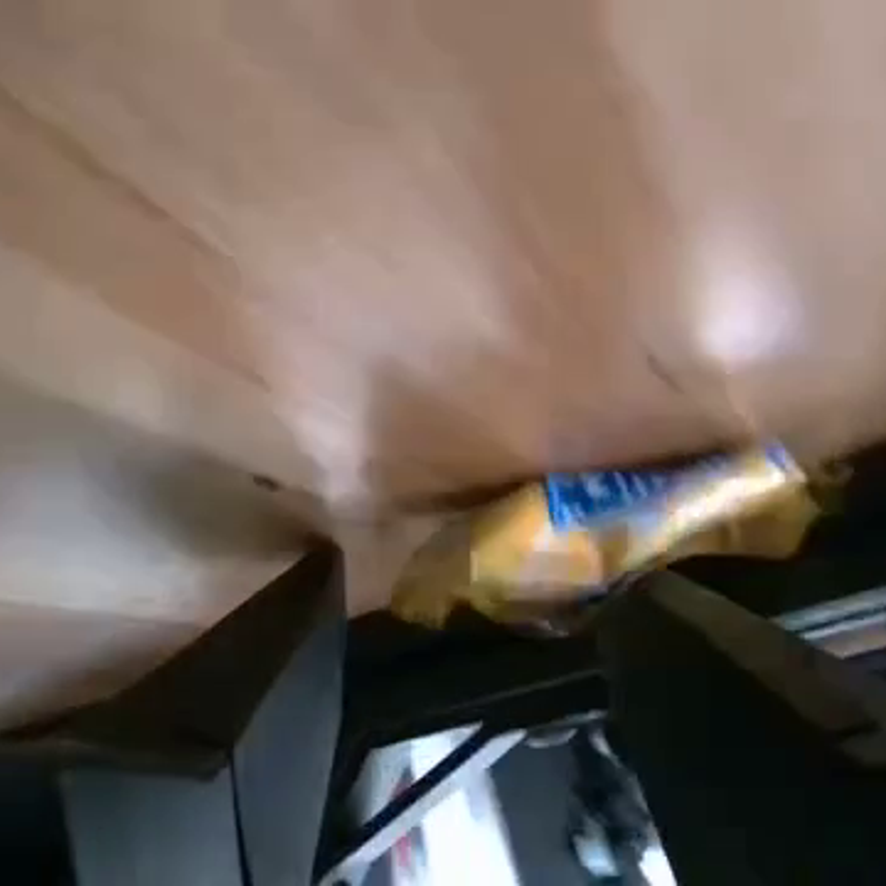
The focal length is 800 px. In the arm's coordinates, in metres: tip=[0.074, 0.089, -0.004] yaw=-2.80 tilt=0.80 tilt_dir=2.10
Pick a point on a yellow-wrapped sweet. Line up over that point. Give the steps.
Yellow-wrapped sweet: pixel (614, 542)
Going straight down, the gripper lands at: (466, 513)
Offset right in the picture ≈ 0.016 m
Offset up in the picture ≈ 0.011 m (measured parallel to the ground, though from here the point appears below the landing spot)
Picture right, in the arm's axes = (cos(yaw), sin(yaw)) = (cos(-2.80), sin(-2.80)) = (-0.942, -0.335)
Picture up, in the arm's axes = (-sin(yaw), cos(yaw)) = (0.335, -0.942)
Move = offset right × picture right + offset up × picture up = 0.016 × (-0.942, -0.335) + 0.011 × (0.335, -0.942) = (-0.011, -0.016) m
New position = tip + move = (0.074, 0.089) + (-0.011, -0.016) = (0.063, 0.073) m
Length of the move = √((-0.011)² + (-0.016)²) = 0.019 m
Lined up already (within 0.02 m)? 0.019 < 0.02, so yes
